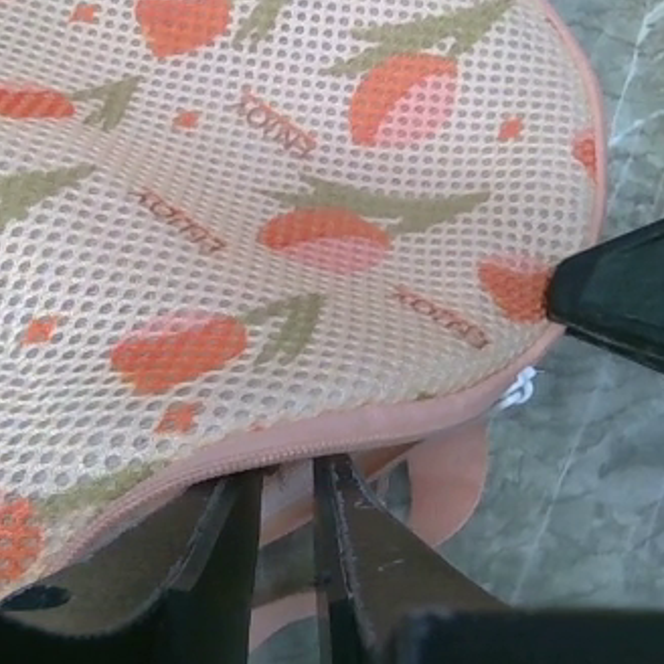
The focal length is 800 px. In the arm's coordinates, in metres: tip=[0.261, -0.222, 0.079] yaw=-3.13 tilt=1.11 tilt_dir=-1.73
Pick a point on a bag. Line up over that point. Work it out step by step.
Bag: at (102, 193)
Going straight down, the gripper lands at: (285, 455)
Error right in the image ≈ -0.036 m
Error up in the image ≈ 0.052 m
Image right, in the arm's axes = (cos(yaw), sin(yaw)) = (cos(-3.13), sin(-3.13)) = (-1.000, -0.012)
Image up, in the arm's axes = (-sin(yaw), cos(yaw)) = (0.012, -1.000)
Move = error right · image right + error up · image up = -0.036 · (-1.000, -0.012) + 0.052 · (0.012, -1.000) = (0.037, -0.052) m
New position = tip + move = (0.261, -0.222) + (0.037, -0.052) = (0.298, -0.274) m
Distance to move = √(0.037² + (-0.052)²) = 0.064 m
Lined up before the move (within 0.02 m)? 0.064 ≥ 0.02, so no
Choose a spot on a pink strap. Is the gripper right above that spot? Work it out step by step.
Pink strap: at (448, 462)
Going straight down, the gripper lands at: (285, 455)
Error right in the image ≈ 0.053 m
Error up in the image ≈ 0.003 m
Image right, in the arm's axes = (cos(yaw), sin(yaw)) = (cos(-3.13), sin(-3.13)) = (-1.000, -0.012)
Image up, in the arm's axes = (-sin(yaw), cos(yaw)) = (0.012, -1.000)
Move = error right · image right + error up · image up = 0.053 · (-1.000, -0.012) + 0.003 · (0.012, -1.000) = (-0.053, -0.004) m
New position = tip + move = (0.261, -0.222) + (-0.053, -0.004) = (0.208, -0.226) m
Distance to move = √((-0.053)² + (-0.004)²) = 0.053 m
Lined up (within 0.02 m)? 0.053 ≥ 0.02, so no
